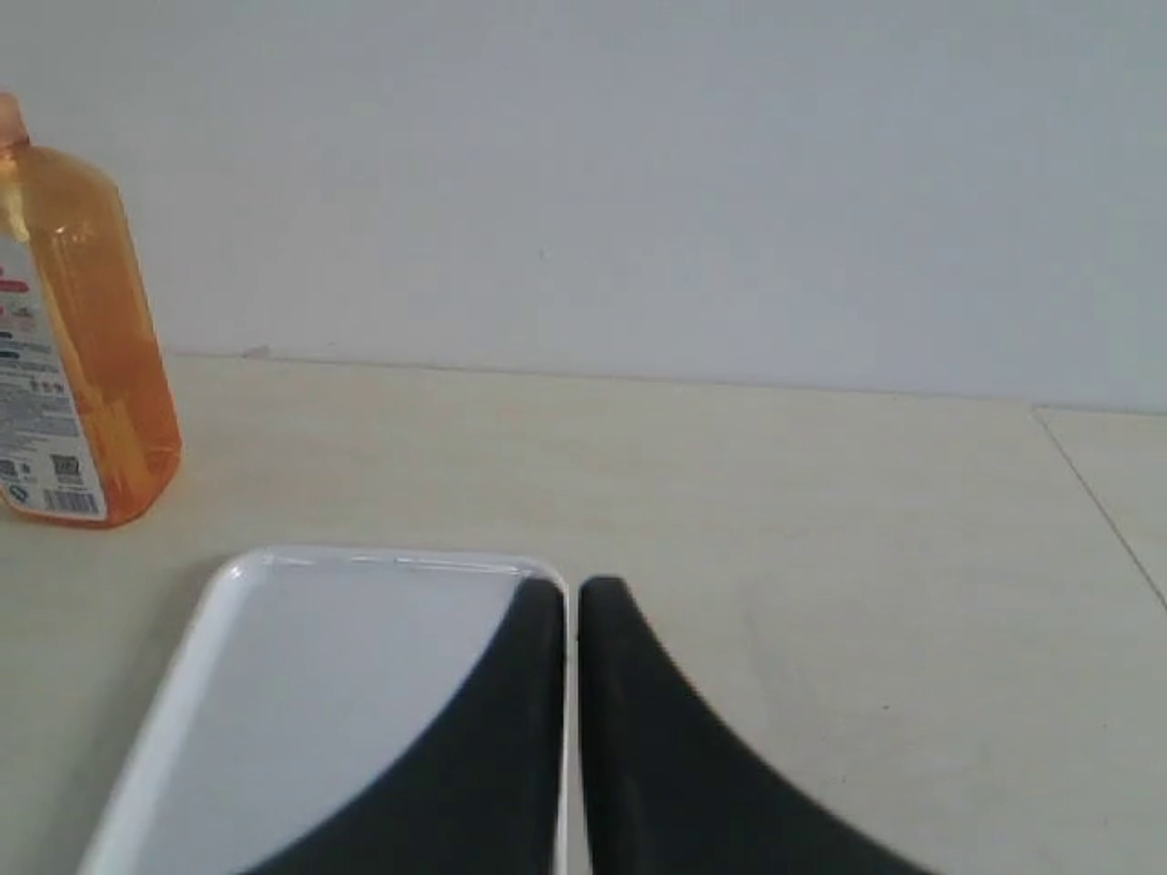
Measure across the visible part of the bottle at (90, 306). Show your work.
Real size ≈ 20.3 cm
Edge pixels: (90, 166), (90, 525)
Apparent size = 525 - 166 = 359 px
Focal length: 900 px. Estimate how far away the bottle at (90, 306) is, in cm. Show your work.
Depth = focal length * real size / apparent size = 900 * 20.3 / 359 = 50.9 cm
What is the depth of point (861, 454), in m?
0.629
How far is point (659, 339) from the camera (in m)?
0.667
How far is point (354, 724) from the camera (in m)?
0.432
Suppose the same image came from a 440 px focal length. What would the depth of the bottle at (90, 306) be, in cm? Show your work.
Depth = focal length * real size / apparent size = 440 * 20.3 / 359 = 24.9 cm
